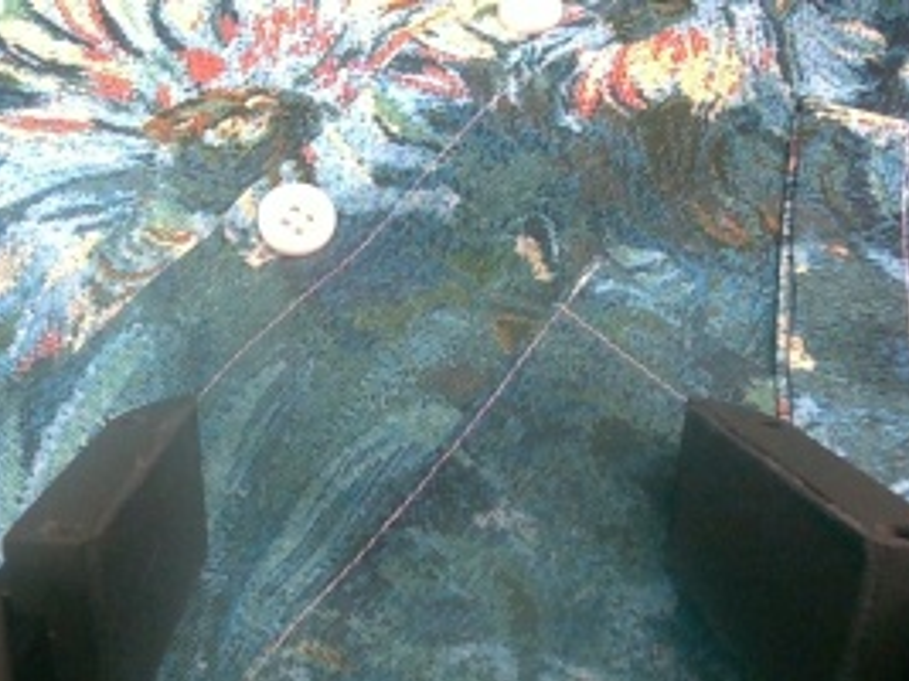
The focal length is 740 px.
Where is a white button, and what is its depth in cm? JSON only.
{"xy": [297, 219], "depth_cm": 12.1}
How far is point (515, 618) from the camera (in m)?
0.10
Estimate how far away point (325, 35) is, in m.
0.14
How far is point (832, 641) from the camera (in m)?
0.07
